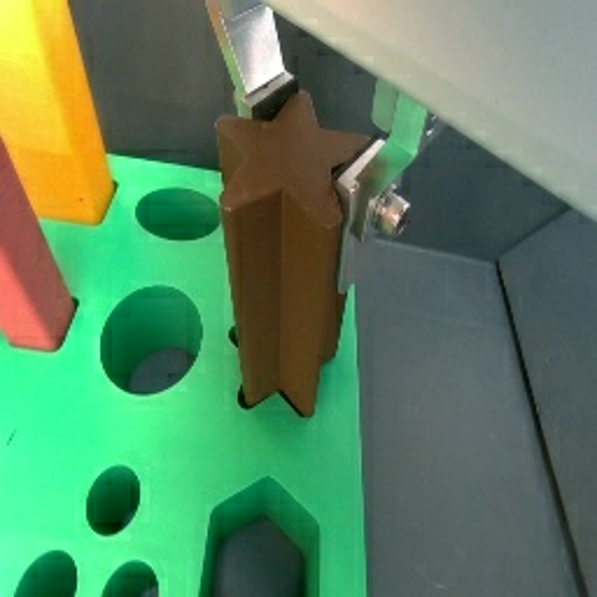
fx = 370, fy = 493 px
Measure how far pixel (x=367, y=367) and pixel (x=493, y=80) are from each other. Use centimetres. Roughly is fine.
21
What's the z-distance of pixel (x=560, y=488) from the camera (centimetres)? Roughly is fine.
23
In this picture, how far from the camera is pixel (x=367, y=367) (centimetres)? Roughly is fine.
26
